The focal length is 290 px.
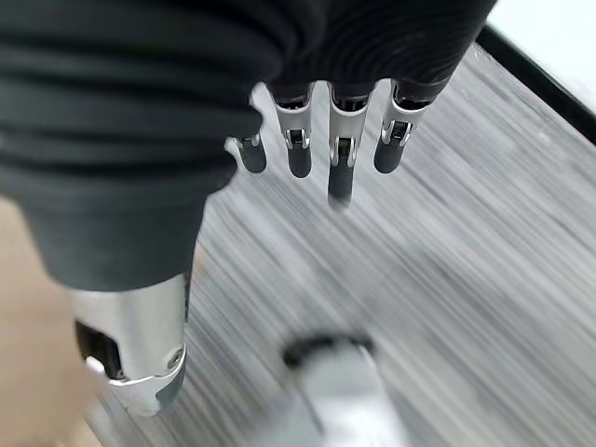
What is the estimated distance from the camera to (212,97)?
4.9 cm

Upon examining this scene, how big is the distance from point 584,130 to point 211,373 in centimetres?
93.6

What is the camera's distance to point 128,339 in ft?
0.267

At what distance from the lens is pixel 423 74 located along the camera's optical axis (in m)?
0.088

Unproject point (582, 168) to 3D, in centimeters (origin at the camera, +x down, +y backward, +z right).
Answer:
(-14.7, -62.7, 64.0)

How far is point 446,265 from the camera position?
0.599 meters

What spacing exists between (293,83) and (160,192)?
56 mm

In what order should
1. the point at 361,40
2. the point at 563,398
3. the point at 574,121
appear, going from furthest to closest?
the point at 574,121, the point at 563,398, the point at 361,40

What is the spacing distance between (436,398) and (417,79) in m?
0.625

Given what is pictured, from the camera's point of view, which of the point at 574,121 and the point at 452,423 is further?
the point at 574,121

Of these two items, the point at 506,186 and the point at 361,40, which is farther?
the point at 506,186

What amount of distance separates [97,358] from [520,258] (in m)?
0.732

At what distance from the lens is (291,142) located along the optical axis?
0.170 m

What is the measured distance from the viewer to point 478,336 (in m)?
0.567

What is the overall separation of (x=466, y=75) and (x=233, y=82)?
0.851m

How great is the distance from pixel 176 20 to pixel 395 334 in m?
0.625

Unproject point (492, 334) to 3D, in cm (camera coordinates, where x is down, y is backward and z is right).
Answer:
(18.8, -56.7, 39.9)

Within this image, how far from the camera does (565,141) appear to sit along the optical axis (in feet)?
2.109

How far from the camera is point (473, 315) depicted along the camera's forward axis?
22.67 inches

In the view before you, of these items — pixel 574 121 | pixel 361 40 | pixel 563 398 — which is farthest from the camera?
pixel 574 121

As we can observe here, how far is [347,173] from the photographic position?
0.192 meters

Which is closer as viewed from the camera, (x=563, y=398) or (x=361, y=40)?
(x=361, y=40)

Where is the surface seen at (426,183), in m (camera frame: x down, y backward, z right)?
(-0.114, -0.637, 0.308)
